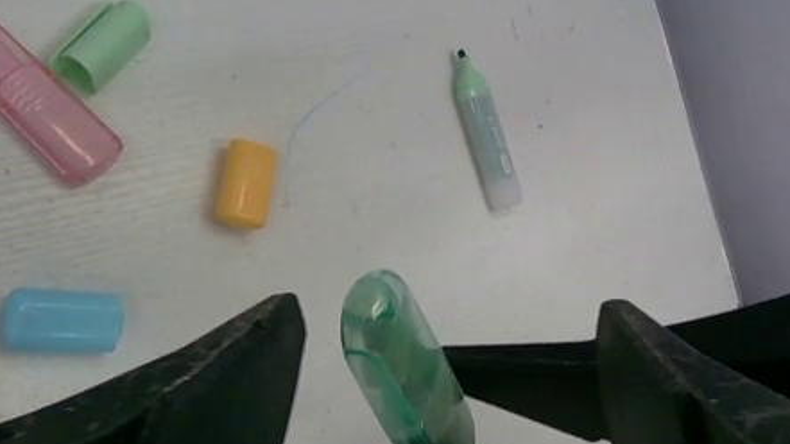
Question: Determine if the end effector, advanced 11 cm along its pointing direction, would still be short of the green cap at (117, 31). Reply YES or NO.
Answer: YES

Question: Along the line the hand is pointing, how far ahead of the fingertips does the blue cap at (42, 321) lie? Report lengths in centimetres. No need to be exact.
Answer: 6 cm

Question: Estimate the distance between the fingertips and the pink translucent cap at (45, 111). Report lengths in centimetres. No need to be exact.
Answer: 22 cm

Question: Please say if the blue cap at (42, 321) is on the left or right of the tool.
Answer: left

